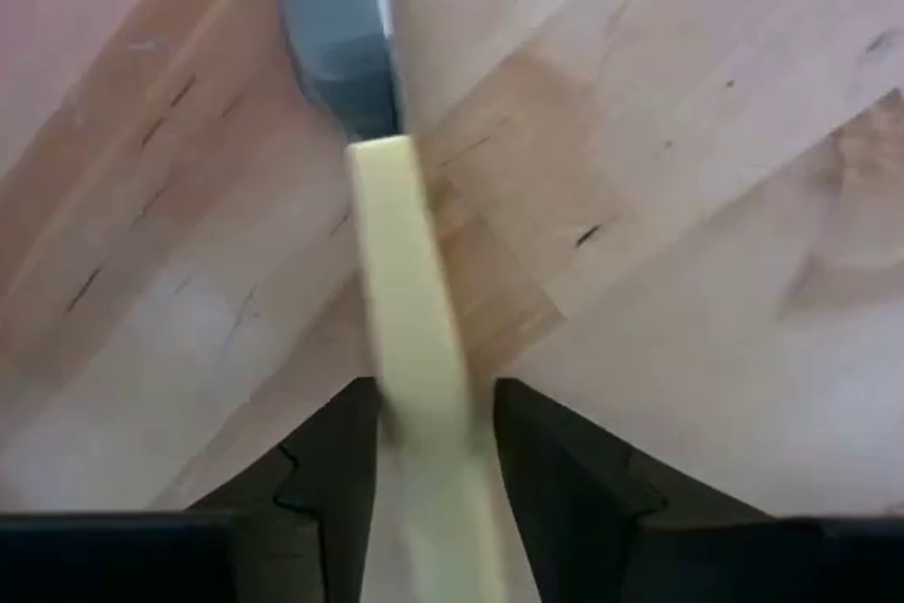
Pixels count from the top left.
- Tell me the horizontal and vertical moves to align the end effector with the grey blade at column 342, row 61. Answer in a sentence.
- To aim the arm at the grey blade at column 342, row 61, jog it 0.017 meters to the left and 0.063 meters up.
